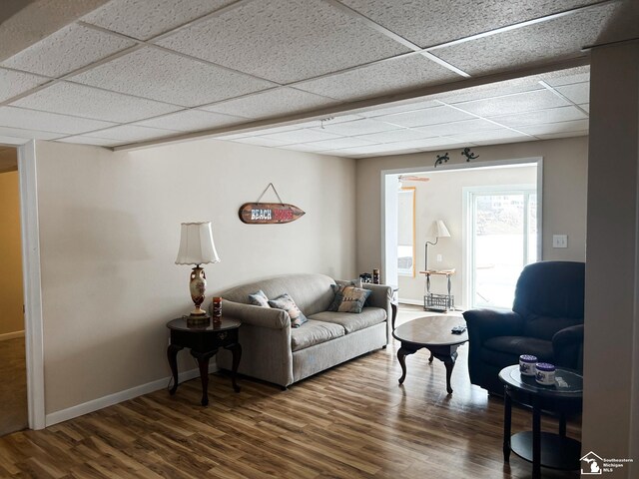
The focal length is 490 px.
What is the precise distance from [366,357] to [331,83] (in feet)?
11.9

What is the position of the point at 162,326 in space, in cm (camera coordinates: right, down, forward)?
(-142, 79, 446)

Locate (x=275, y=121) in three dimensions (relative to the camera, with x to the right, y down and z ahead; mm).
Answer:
(-276, -735, 3064)

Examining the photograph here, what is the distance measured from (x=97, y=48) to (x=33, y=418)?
3.09 meters

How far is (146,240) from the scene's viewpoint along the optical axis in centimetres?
432

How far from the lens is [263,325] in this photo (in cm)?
436

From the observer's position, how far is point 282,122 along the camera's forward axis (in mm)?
3045

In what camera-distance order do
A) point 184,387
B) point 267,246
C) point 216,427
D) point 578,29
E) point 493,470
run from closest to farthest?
point 578,29
point 493,470
point 216,427
point 184,387
point 267,246

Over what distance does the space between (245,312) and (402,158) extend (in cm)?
297

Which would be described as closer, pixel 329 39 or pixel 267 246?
pixel 329 39

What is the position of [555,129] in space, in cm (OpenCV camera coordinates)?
(213, -100, 446)

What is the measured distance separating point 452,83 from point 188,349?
3.44 meters

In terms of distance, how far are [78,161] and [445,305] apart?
569 centimetres

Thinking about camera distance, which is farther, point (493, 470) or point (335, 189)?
point (335, 189)

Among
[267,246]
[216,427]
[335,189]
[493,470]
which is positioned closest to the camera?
[493,470]

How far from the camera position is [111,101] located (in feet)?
8.38

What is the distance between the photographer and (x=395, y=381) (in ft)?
15.0

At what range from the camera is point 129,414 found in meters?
3.91

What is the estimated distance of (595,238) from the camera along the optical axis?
6.29 ft

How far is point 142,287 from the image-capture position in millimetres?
4305

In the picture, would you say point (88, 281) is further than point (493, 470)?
Yes

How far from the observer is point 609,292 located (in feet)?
6.20

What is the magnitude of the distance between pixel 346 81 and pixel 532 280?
123 inches
